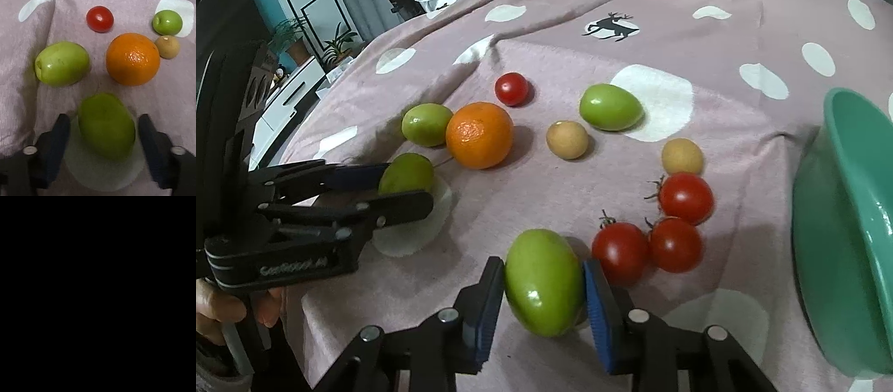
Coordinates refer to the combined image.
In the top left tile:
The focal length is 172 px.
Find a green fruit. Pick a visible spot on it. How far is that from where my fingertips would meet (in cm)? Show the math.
Where the fingertips would meet: at (103, 117), depth ~ 13.1 cm
Green fruit: at (106, 124), depth ~ 10.1 cm
Ahead = object depth - fingertip depth = 10.1 - 13.1 = -3.0 cm
Right of the fingertips ~ 0.2 cm
Down from the fingertips ~ -0.4 cm
Total distance = sqrt(ahead**2 + right**2 + down**2) = sqrt((-3.0)**2 + 0.2**2 + (-0.4)**2) = 3.0 cm
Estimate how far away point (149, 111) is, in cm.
14.6
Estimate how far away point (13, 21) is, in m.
0.18
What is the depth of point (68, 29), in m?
0.18
